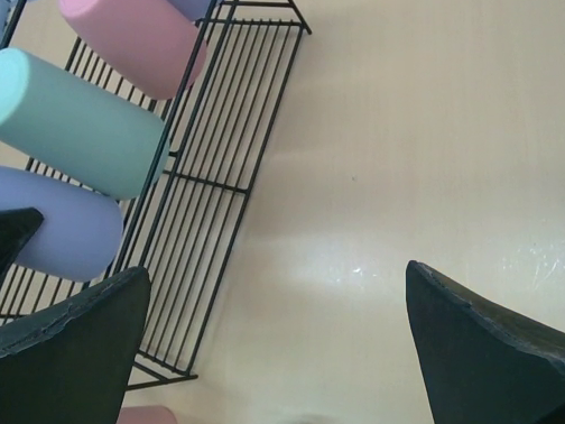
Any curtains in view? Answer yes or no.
no
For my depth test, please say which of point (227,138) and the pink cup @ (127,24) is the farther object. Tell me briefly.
It's point (227,138).
